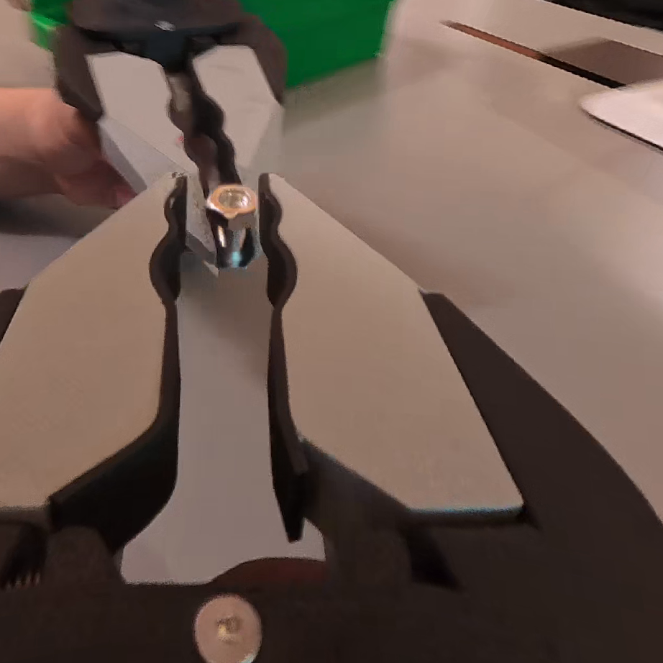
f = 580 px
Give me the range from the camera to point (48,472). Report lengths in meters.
approx. 0.07 m
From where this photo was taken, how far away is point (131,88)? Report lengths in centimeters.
approx. 18 cm
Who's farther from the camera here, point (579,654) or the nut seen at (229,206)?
the nut seen at (229,206)
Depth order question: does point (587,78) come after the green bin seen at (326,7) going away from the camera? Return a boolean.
true
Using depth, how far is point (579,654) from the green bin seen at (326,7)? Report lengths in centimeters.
approx. 49 cm
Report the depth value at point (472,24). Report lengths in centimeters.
approx. 65 cm
